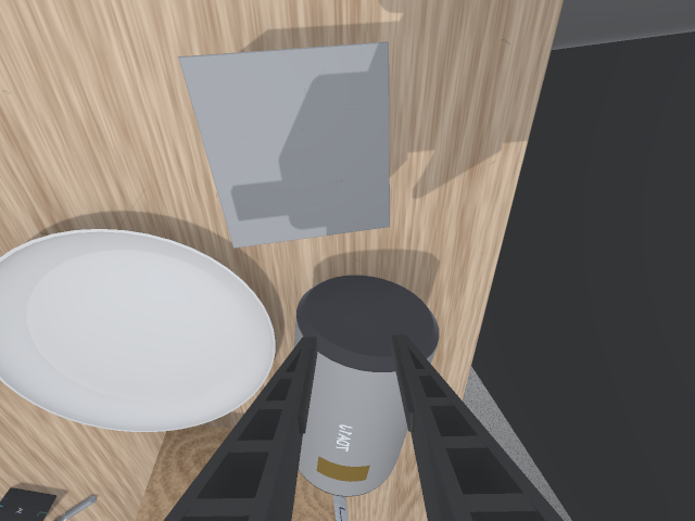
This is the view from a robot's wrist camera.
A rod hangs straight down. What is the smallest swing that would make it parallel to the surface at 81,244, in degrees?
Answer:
59
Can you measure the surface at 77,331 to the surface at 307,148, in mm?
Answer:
178
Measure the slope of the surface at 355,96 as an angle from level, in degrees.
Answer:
0
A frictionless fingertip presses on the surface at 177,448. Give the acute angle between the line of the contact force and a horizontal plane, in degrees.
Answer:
0
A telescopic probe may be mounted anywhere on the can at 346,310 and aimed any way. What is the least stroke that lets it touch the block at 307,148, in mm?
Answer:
47
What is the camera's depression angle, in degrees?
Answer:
59
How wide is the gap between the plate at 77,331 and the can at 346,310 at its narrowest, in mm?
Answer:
15
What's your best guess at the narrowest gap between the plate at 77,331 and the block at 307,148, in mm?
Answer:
33
